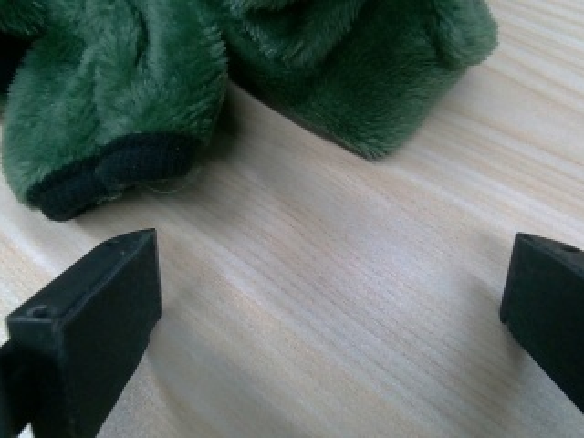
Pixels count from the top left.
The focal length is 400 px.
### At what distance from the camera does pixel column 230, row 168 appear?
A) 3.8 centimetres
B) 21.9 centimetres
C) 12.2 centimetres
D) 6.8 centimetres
C

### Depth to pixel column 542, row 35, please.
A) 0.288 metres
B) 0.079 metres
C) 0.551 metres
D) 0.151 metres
D

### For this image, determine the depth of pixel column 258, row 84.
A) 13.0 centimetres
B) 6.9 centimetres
A

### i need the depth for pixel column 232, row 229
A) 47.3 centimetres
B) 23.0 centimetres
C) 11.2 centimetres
C

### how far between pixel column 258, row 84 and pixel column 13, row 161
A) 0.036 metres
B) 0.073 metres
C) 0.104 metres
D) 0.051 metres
B

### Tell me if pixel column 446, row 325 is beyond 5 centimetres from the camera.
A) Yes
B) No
A

